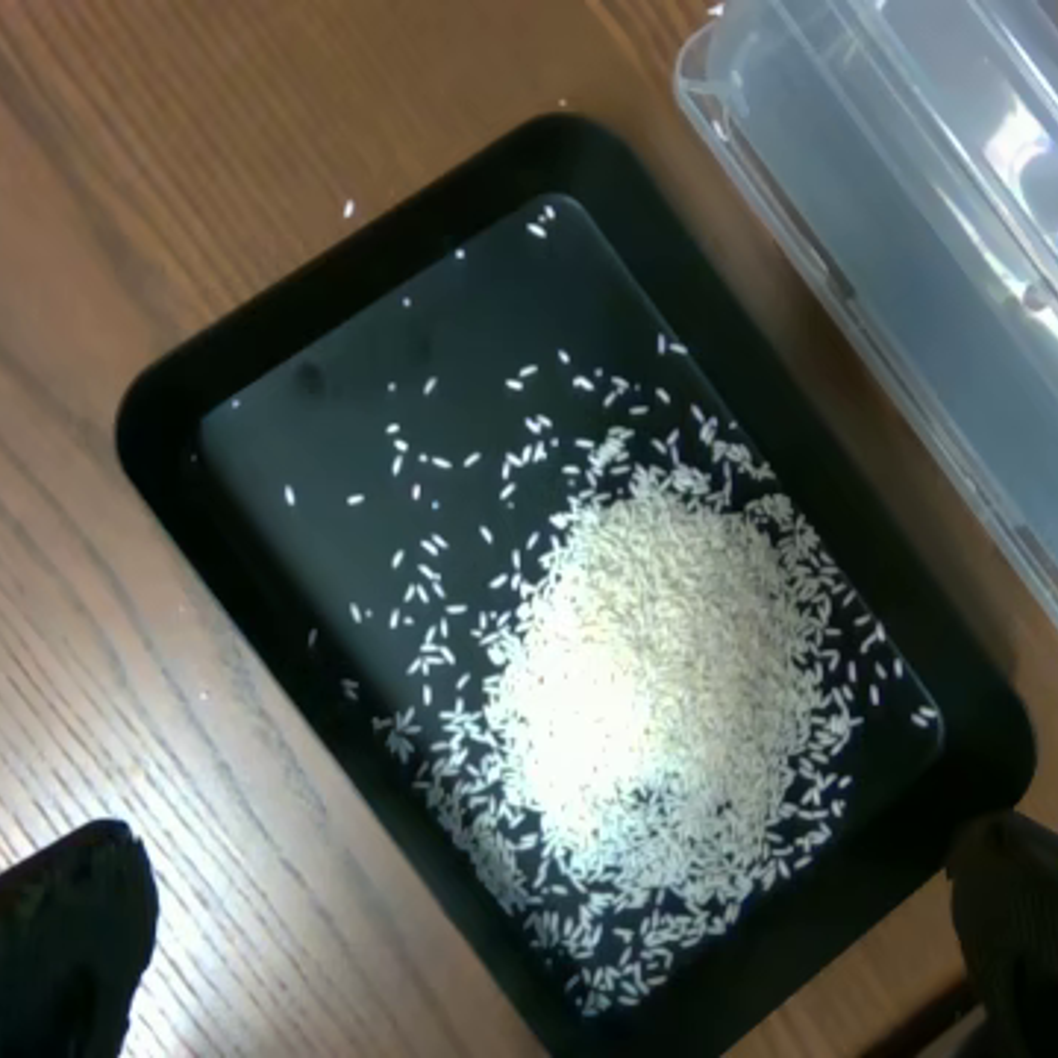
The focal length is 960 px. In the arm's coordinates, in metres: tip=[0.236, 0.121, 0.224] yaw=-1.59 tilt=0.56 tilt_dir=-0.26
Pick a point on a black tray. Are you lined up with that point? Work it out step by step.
Black tray: at (606, 289)
Where the gripper would land: (441, 686)
Offset right in the image ≈ 0.056 m
Offset up in the image ≈ 0.140 m
Image right, in the arm's axes = (cos(yaw), sin(yaw)) = (cos(-1.59), sin(-1.59)) = (-0.019, -1.000)
Image up, in the arm's axes = (-sin(yaw), cos(yaw)) = (1.000, -0.019)
Move = offset right * image right + offset up * image up = 0.056 * (-0.019, -1.000) + 0.140 * (1.000, -0.019) = (0.139, -0.059) m
Goal = tip + move = (0.236, 0.121) + (0.139, -0.059) = (0.375, 0.062) m
Length of the move = sqrt(0.139^2 + (-0.059)^2) = 0.151 m
Lined up (within 0.02 m)? 0.151 >= 0.02, so no
